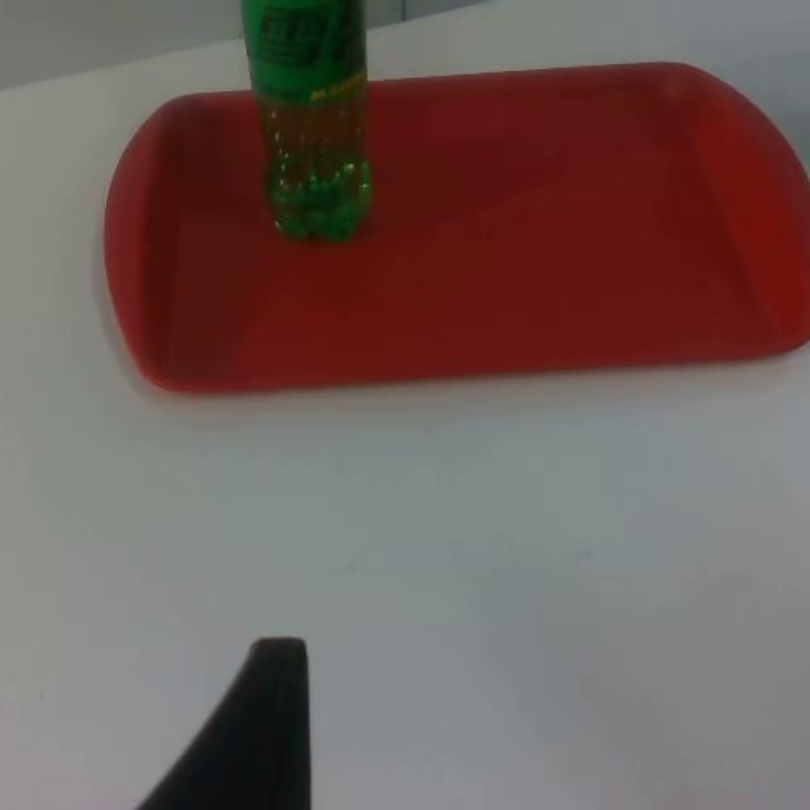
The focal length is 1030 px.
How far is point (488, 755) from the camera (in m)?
0.400
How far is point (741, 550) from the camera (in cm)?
45.3
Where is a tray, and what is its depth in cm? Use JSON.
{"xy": [583, 218], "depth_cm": 59.2}
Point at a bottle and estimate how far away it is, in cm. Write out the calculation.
Position in the image: (304, 43)
Edges: (261, 122), (364, 117)
Apparent size = √((364 − 261)² + (122 − 117)²) = 103 px
Real size ≈ 5.4 cm
Depth = focal length × real size ÷ apparent size = 1030 × 5.4 ÷ 103 = 54.0 cm
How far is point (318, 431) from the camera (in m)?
0.506
